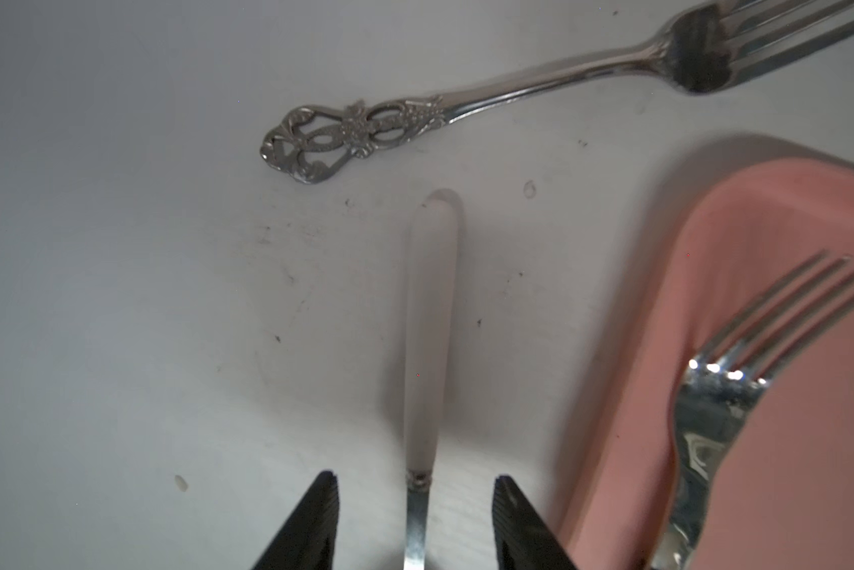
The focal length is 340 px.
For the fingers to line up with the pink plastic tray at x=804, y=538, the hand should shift 0.130 m right.
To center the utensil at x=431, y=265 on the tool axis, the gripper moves 0.005 m right and 0.043 m up.
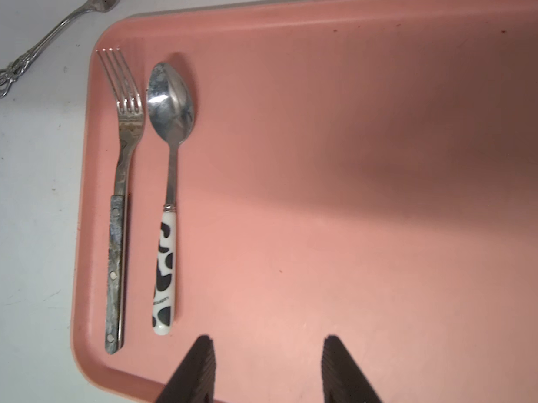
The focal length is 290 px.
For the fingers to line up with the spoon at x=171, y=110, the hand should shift 0.072 m left.
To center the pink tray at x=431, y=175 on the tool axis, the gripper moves 0.099 m right and 0.013 m up.
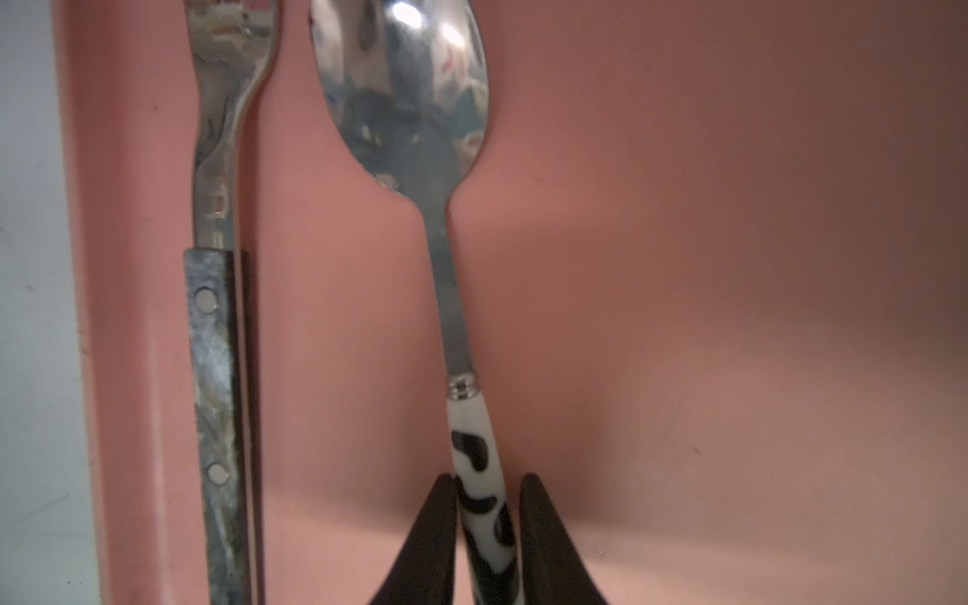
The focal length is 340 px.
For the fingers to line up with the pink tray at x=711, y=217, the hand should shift 0.055 m right.
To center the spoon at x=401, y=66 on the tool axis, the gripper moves 0.021 m left and 0.098 m up.
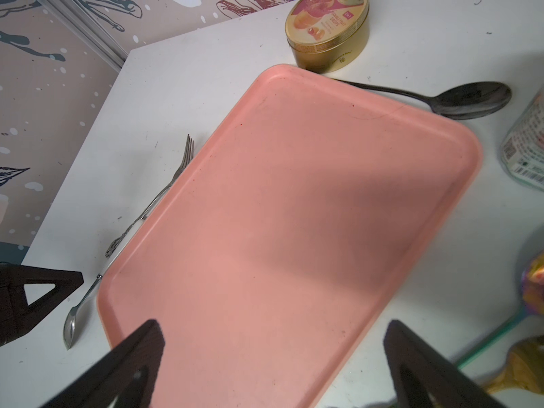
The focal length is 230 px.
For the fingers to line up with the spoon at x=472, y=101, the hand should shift 0.178 m right.
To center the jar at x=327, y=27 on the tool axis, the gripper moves 0.060 m right and 0.138 m up.
